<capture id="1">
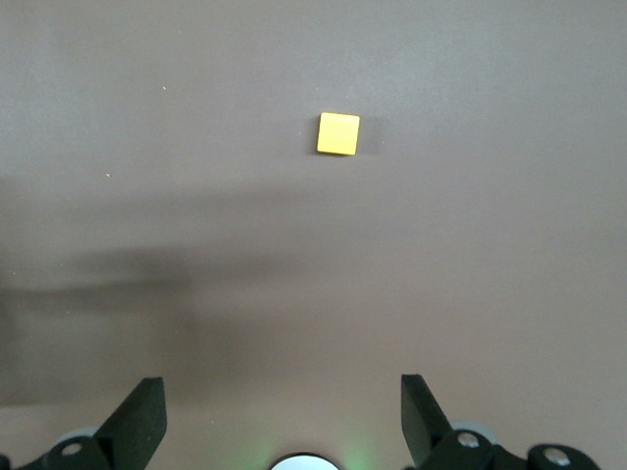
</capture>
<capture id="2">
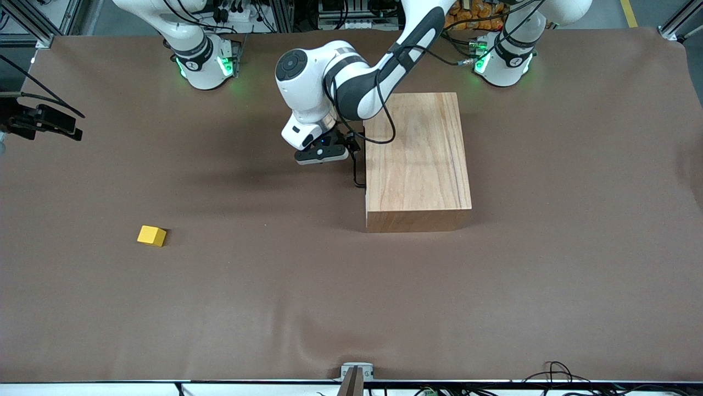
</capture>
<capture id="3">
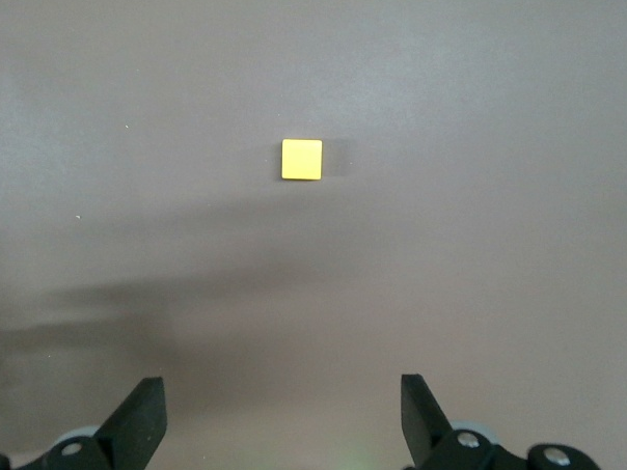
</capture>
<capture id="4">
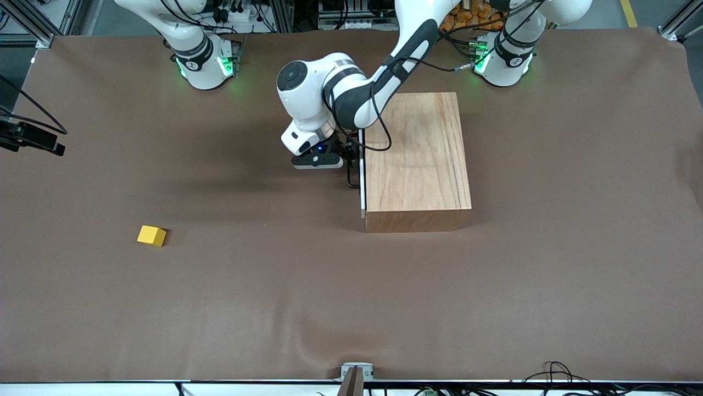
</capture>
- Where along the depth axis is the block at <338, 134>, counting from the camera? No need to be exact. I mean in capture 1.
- roughly 525 mm
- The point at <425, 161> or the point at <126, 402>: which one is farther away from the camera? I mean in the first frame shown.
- the point at <425, 161>
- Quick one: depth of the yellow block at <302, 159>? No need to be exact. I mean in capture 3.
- roughly 518 mm
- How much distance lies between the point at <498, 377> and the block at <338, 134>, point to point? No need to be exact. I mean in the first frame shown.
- roughly 479 mm
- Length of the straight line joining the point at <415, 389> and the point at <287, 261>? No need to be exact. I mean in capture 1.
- roughly 490 mm
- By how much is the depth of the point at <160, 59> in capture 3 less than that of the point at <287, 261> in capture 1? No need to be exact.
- 84 mm
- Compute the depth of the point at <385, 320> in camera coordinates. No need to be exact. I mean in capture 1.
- roughly 641 mm
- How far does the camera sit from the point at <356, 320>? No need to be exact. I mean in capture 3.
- roughly 617 mm
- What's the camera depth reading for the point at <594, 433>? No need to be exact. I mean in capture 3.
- roughly 658 mm
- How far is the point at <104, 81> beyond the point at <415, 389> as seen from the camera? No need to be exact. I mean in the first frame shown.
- roughly 421 mm
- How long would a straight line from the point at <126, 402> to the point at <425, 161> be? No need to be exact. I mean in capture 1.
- roughly 525 mm
